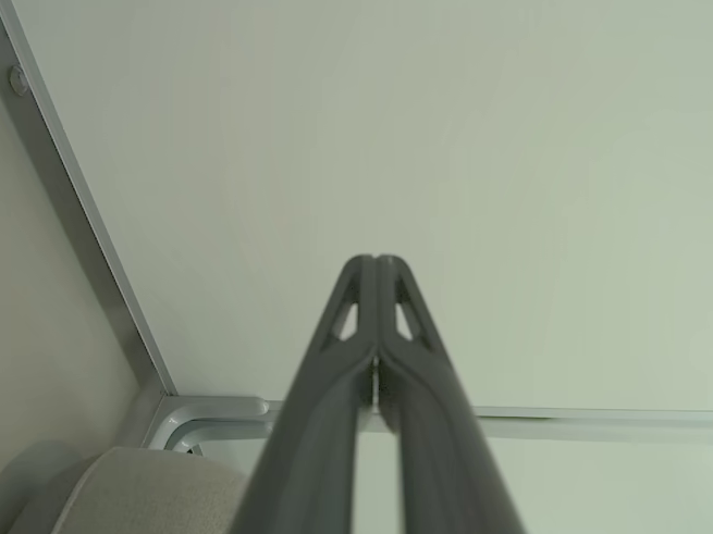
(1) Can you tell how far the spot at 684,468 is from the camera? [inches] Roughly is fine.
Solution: roughly 34 in
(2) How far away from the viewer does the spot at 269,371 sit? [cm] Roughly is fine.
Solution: roughly 84 cm
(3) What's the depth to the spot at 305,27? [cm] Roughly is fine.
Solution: roughly 52 cm
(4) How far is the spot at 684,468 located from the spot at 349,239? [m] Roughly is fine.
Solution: roughly 0.69 m
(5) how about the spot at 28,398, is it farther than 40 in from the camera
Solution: no
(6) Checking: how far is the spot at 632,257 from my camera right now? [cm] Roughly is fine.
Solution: roughly 63 cm
